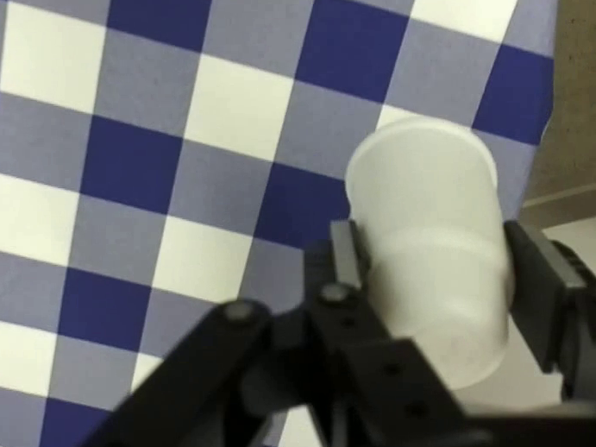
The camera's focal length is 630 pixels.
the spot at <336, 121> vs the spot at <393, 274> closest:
The spot at <393, 274>.
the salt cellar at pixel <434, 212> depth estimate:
14.5 cm.
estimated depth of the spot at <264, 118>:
29.2 cm.
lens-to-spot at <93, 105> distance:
29.2 cm.
